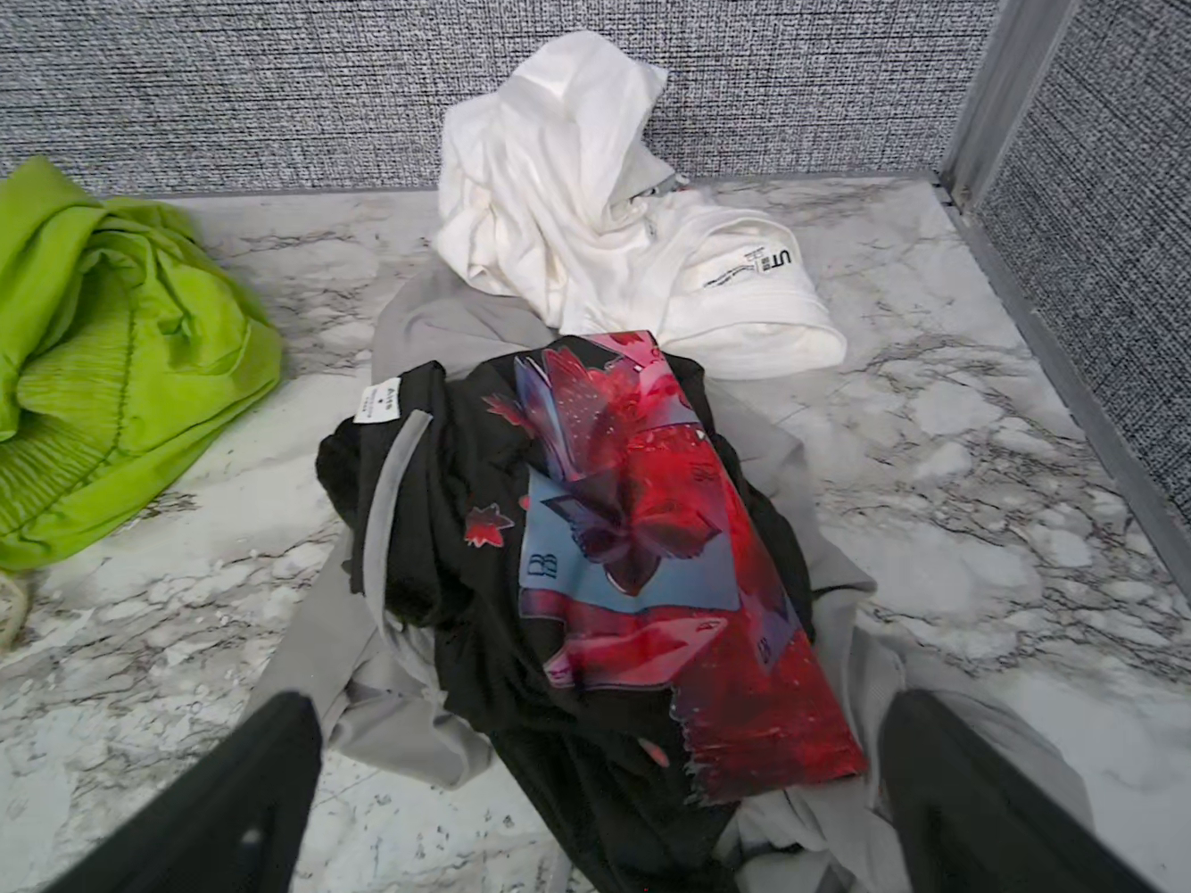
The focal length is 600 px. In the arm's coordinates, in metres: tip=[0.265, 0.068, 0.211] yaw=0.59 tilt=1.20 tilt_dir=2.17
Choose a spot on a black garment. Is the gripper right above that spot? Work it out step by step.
Black garment: at (619, 811)
Where the gripper would land: (607, 864)
Gap right in the picture ≈ 0.004 m
Gap up in the picture ≈ 0.015 m
Picture right, in the arm's axes = (cos(yaw), sin(yaw)) = (cos(0.59), sin(0.59)) = (0.831, 0.556)
Picture up, in the arm's axes = (-sin(yaw), cos(yaw)) = (-0.556, 0.831)
Move = gap right × picture right + gap up × picture up = 0.004 × (0.831, 0.556) + 0.015 × (-0.556, 0.831) = (-0.005, 0.015) m
Target = tip + move = (0.265, 0.068) + (-0.005, 0.015) = (0.260, 0.083) m
Length of the move = √((-0.005)² + 0.015²) = 0.016 m
Lined up (within 0.02 m)? 0.016 < 0.02, so yes
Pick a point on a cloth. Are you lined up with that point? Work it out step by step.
Cloth: at (559, 235)
Where the gripper would land: (607, 864)
Gap right in the picture ≈ -0.028 m
Gap up in the picture ≈ 0.305 m
Picture right, in the arm's axes = (cos(yaw), sin(yaw)) = (cos(0.59), sin(0.59)) = (0.831, 0.556)
Picture up, in the arm's axes = (-sin(yaw), cos(yaw)) = (-0.556, 0.831)
Move = gap right × picture right + gap up × picture up = -0.028 × (0.831, 0.556) + 0.305 × (-0.556, 0.831) = (-0.193, 0.238) m
Target = tip + move = (0.265, 0.068) + (-0.193, 0.238) = (0.072, 0.306) m
Length of the move = √((-0.193)² + 0.238²) = 0.306 m
Lined up (within 0.02 m)? 0.306 ≥ 0.02, so no
